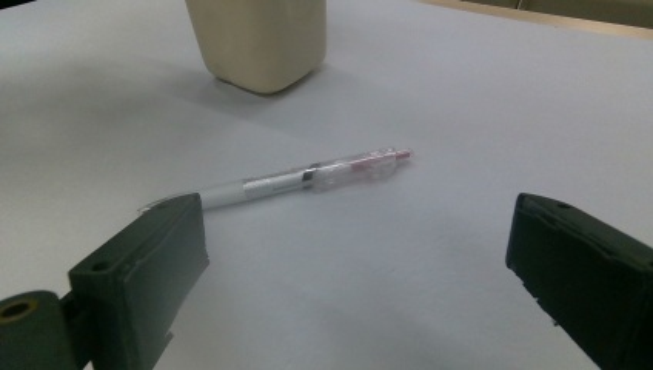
depth to the pen at (293, 182) ... 179 mm
distance the spot at pixel (88, 244) to the spot at pixel (453, 207) ... 184 mm
the spot at pixel (88, 244) distance to camera ... 163 mm
the spot at pixel (331, 322) camera range ... 133 mm
nearest to cam (the spot at pixel (202, 151)|the spot at pixel (384, 43)) ... the spot at pixel (202, 151)
the spot at pixel (199, 67) z distance from camera ... 291 mm
depth of the spot at pixel (453, 207) ... 172 mm
